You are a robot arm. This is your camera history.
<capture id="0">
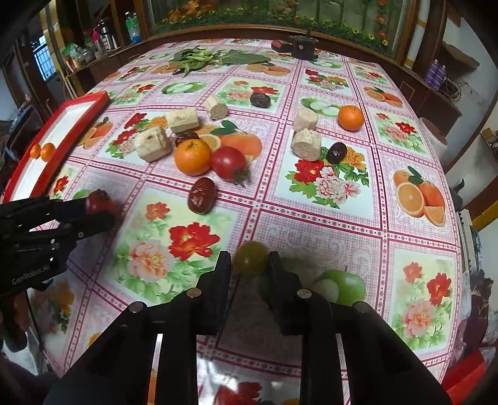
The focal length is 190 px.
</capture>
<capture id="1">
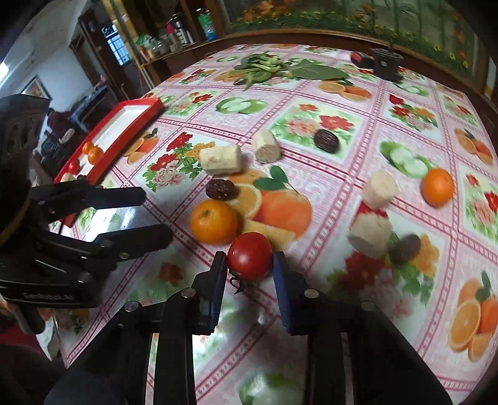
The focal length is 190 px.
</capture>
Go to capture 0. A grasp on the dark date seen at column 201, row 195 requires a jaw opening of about 0.9 inches.
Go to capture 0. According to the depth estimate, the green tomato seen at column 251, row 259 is 4.8 inches from the camera.
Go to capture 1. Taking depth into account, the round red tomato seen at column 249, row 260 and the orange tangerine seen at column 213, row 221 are 1.5 inches apart.
